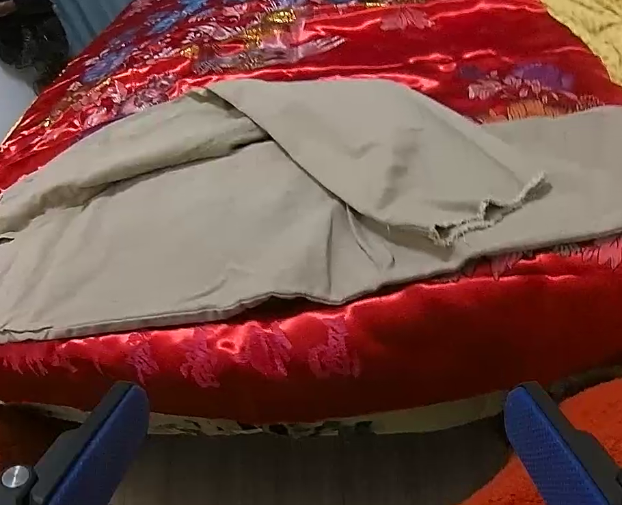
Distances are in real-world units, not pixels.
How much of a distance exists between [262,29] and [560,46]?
0.54 metres

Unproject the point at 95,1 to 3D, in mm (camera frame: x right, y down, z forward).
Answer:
(-1440, -1669, 2166)

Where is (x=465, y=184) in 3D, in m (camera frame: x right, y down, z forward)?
(0.127, -0.057, 0.331)

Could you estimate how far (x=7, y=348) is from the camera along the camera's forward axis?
14.26 inches

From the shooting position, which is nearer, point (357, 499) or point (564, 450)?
point (564, 450)

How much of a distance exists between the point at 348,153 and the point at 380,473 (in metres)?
0.53

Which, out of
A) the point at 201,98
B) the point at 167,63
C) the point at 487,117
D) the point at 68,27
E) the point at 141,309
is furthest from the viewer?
the point at 68,27

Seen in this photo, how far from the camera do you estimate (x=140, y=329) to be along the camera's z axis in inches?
13.18

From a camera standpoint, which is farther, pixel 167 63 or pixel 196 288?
pixel 167 63

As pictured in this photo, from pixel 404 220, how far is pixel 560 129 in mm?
198

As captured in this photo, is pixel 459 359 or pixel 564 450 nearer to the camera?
pixel 564 450

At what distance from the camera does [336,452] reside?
0.67 metres

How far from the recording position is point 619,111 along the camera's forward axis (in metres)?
0.33

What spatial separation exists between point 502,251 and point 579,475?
228mm

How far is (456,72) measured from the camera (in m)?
0.47

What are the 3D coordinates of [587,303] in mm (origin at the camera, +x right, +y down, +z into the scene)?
(199, 36, 256)

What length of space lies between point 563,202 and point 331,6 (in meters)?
0.67

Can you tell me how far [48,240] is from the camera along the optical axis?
17.69 inches

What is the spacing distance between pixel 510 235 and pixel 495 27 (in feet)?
1.44

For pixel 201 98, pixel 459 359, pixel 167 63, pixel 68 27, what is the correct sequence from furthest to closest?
pixel 68 27, pixel 167 63, pixel 201 98, pixel 459 359

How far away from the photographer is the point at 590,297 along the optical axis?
0.26 metres

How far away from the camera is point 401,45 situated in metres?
0.56

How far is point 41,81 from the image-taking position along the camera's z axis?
7.532ft
